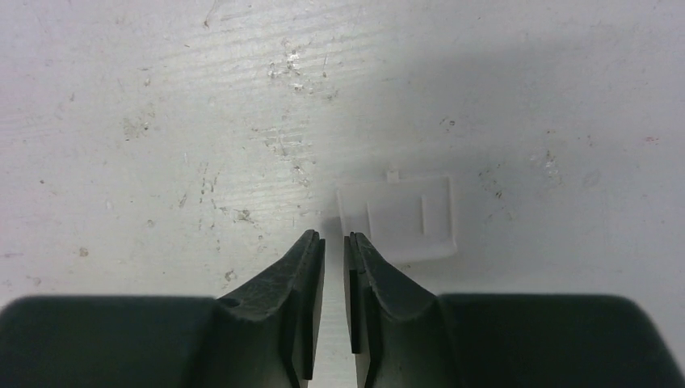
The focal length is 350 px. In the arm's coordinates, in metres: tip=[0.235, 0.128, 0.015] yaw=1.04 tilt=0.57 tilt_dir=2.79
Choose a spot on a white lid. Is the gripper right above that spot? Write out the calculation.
White lid: at (398, 210)
Going straight down, the gripper lands at: (335, 225)
Offset right in the picture: about 0.028 m
Offset up in the picture: about 0.008 m
Picture right, in the arm's axes = (cos(yaw), sin(yaw)) = (cos(1.04), sin(1.04)) = (0.506, 0.862)
Picture up, in the arm's axes = (-sin(yaw), cos(yaw)) = (-0.862, 0.506)
Move = offset right * picture right + offset up * picture up = 0.028 * (0.506, 0.862) + 0.008 * (-0.862, 0.506) = (0.007, 0.028) m
Target = tip + move = (0.235, 0.128) + (0.007, 0.028) = (0.242, 0.156) m
Length of the move = sqrt(0.007^2 + 0.028^2) = 0.029 m
Lined up (within 0.02 m)? 0.029 >= 0.02, so no
